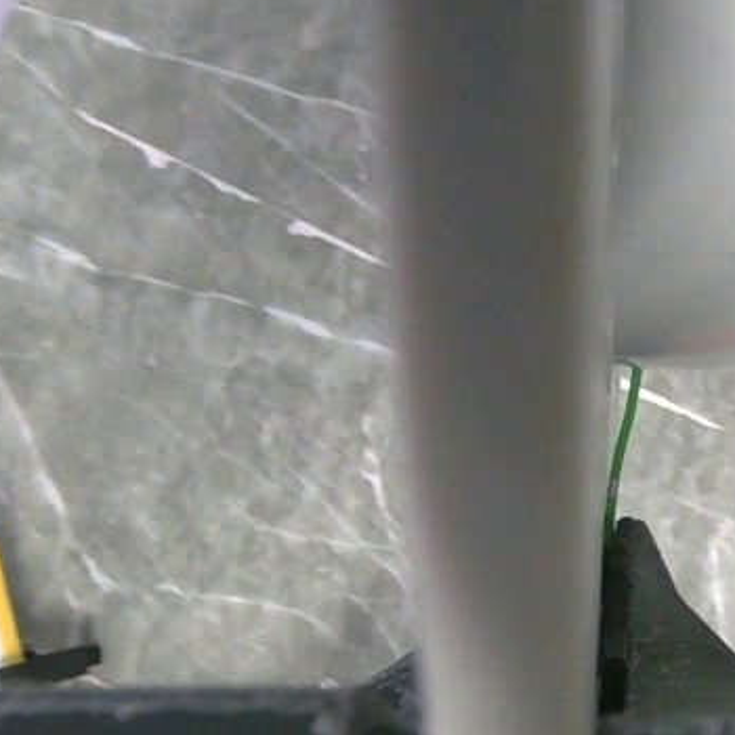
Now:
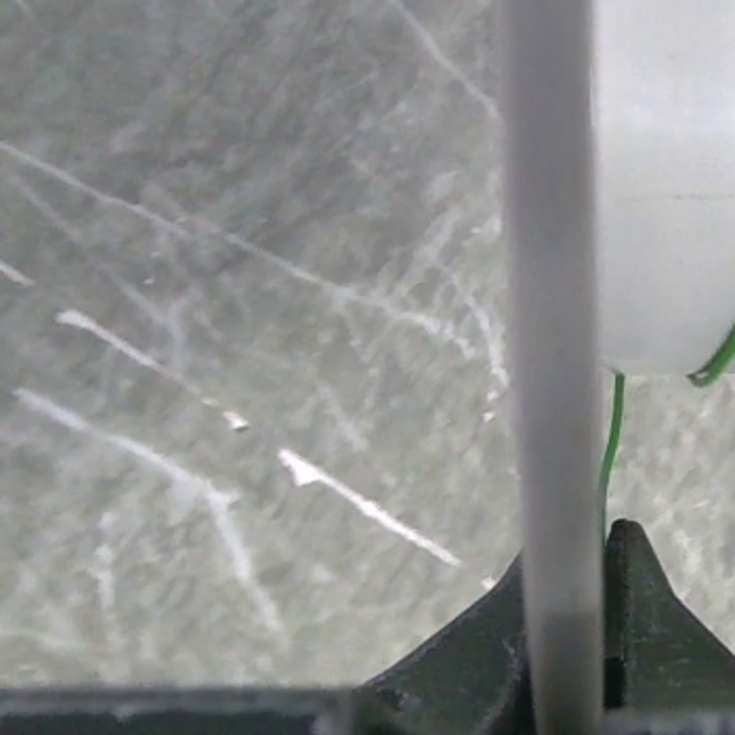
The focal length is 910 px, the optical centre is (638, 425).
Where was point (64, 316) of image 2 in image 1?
[293, 227]
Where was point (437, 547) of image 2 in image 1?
[692, 411]
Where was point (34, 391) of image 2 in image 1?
[282, 307]
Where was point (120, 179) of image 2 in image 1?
[318, 76]
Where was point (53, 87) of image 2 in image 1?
out of view
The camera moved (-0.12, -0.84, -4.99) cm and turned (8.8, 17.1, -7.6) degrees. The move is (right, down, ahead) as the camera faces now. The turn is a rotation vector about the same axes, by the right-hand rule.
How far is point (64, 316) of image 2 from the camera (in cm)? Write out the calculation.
In image 1: (293, 227)
Lens distortion: too large to triangulate
Depth ~ 40.5 cm
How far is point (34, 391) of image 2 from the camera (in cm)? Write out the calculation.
In image 1: (282, 307)
Lens distortion: too large to triangulate
Depth ~ 39.7 cm
